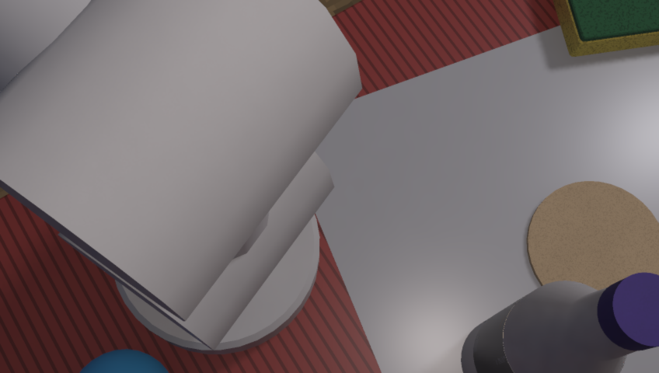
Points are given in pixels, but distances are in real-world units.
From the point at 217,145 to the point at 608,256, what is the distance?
1.256 feet

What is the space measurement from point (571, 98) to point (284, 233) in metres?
0.29

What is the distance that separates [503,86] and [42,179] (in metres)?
0.43

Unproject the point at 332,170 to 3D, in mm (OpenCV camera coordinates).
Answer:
(3, -12, 560)

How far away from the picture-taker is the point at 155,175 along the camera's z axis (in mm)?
243

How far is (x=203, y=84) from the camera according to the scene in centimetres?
25.1

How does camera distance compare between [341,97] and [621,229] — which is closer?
[341,97]

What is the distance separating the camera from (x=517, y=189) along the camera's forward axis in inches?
22.05

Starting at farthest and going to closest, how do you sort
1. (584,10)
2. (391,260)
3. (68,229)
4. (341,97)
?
(584,10), (391,260), (341,97), (68,229)

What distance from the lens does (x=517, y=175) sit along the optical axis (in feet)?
1.85

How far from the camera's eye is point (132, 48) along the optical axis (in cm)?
25.0

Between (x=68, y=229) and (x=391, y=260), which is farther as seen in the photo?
(x=391, y=260)

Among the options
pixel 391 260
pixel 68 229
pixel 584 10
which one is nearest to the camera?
pixel 68 229

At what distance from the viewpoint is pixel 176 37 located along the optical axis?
0.25m

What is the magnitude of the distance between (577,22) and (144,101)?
16.80 inches

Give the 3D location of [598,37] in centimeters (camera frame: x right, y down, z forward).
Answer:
(20.7, -11.4, 57.0)

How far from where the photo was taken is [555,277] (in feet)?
1.76

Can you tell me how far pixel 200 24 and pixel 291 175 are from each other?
6.9 centimetres

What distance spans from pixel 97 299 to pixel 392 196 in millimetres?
226

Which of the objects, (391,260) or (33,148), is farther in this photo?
(391,260)

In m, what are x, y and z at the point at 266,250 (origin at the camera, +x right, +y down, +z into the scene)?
(-0.034, 0.035, 0.405)

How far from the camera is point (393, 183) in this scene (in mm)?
558

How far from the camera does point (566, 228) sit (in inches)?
21.56
